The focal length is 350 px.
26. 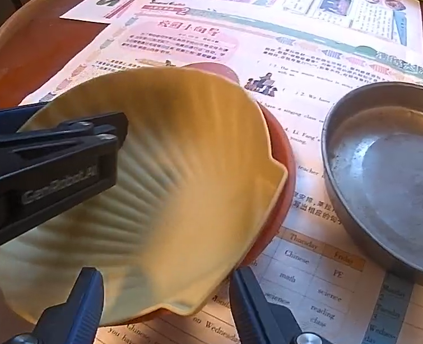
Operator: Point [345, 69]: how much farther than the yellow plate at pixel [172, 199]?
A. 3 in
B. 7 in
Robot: A
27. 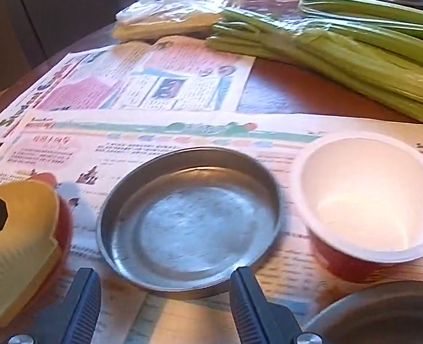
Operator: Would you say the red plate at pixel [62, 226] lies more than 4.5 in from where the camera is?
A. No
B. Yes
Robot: B
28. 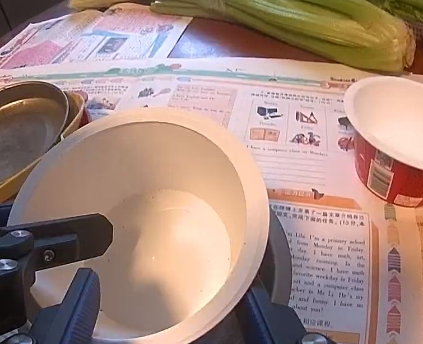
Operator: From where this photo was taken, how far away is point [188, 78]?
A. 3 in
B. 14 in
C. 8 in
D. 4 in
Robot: B
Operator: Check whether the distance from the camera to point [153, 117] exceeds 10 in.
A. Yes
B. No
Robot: B
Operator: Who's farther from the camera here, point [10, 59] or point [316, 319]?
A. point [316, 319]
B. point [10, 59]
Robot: B
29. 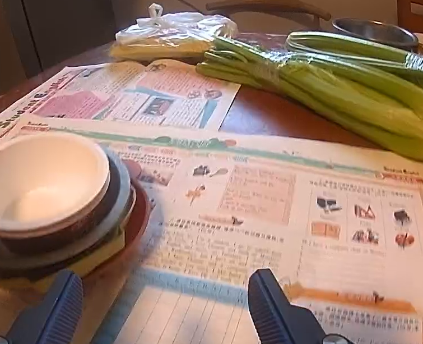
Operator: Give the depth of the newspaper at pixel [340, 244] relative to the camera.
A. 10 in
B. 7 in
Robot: A
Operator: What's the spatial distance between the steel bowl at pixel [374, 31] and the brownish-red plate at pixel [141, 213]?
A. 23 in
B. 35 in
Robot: A
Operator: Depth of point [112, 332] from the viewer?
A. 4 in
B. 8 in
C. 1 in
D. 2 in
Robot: B
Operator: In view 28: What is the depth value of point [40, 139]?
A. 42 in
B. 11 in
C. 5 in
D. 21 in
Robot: B
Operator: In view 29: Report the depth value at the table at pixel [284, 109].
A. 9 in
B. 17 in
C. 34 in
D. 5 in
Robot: B
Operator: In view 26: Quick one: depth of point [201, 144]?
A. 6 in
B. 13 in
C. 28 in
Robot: A
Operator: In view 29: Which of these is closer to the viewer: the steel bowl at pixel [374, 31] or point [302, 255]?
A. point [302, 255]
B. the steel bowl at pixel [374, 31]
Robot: A
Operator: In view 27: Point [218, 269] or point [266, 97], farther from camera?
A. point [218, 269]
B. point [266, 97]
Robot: B
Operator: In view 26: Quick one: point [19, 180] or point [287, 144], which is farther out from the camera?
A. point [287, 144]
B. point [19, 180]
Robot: A
